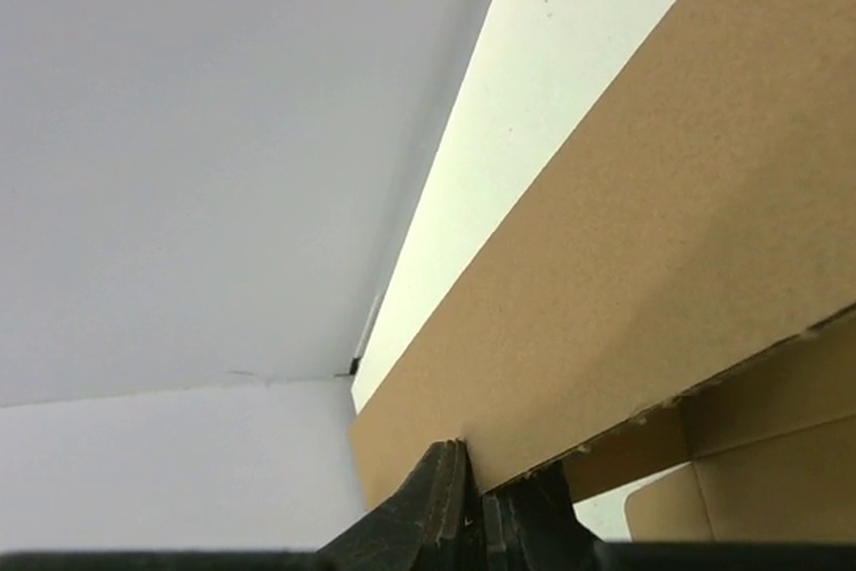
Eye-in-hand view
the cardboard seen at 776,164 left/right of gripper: right
